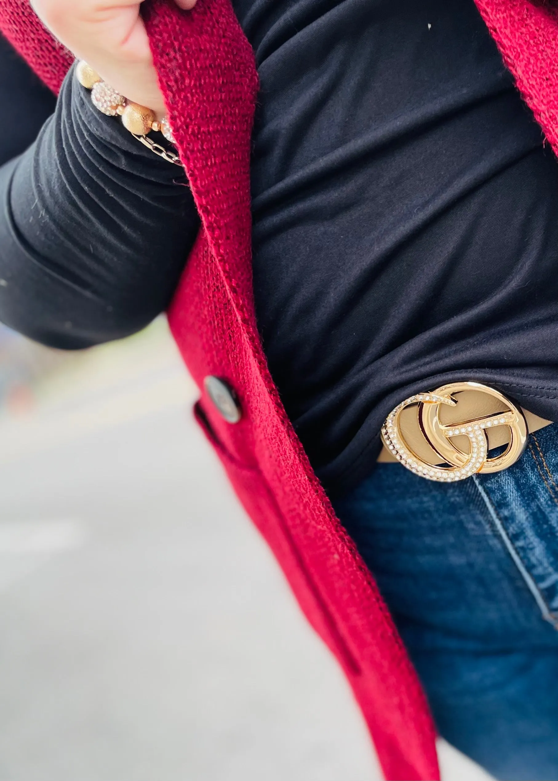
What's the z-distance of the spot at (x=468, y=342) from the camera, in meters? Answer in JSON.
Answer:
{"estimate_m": 0.330}
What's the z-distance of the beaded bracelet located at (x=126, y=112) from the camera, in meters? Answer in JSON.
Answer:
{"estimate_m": 0.303}
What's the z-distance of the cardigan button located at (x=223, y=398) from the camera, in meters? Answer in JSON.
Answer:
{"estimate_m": 0.388}
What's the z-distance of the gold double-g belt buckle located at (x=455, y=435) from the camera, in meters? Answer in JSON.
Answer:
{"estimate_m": 0.337}
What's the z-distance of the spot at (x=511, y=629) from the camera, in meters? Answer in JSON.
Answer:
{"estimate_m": 0.402}
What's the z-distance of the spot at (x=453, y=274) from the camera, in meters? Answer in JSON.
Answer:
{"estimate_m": 0.328}
